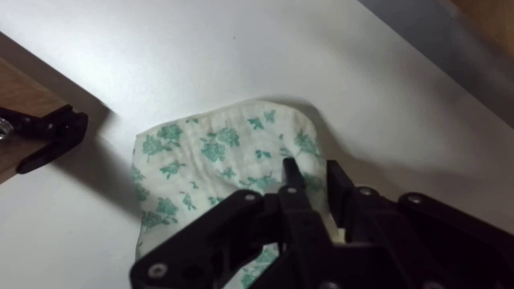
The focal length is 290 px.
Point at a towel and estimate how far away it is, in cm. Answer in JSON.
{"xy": [211, 153], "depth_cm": 17.6}
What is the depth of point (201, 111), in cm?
18.4
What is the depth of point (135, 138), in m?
0.19
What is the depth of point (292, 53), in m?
0.17
